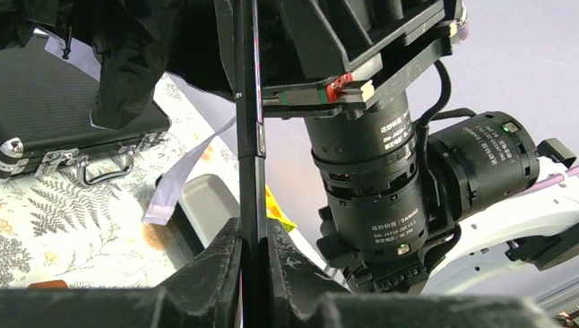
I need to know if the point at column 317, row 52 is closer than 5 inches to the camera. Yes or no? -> no
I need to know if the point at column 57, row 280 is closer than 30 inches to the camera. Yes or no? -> yes
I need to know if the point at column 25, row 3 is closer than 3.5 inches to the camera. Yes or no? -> no
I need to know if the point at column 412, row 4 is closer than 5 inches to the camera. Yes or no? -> no
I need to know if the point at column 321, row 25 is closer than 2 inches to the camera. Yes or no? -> no
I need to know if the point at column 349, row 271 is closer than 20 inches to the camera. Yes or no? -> yes
